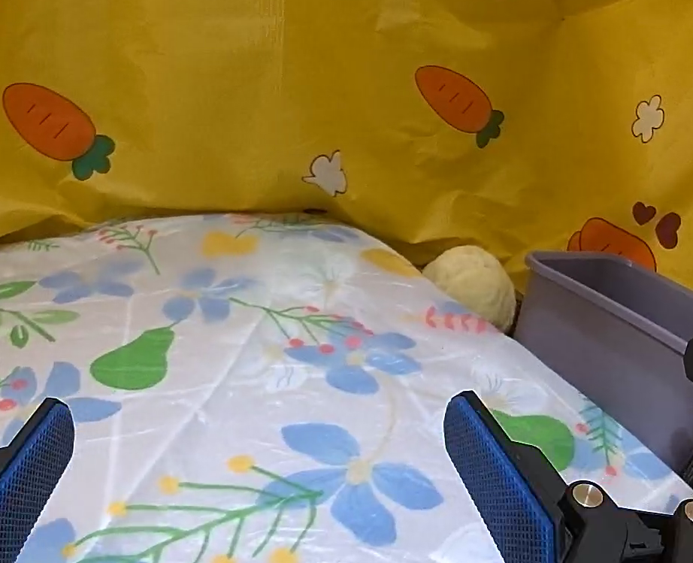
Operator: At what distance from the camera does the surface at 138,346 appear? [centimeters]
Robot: About 32.9 centimeters
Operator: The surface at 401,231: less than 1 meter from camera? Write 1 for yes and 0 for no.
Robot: 1
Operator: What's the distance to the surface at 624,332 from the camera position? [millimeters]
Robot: About 300 millimeters
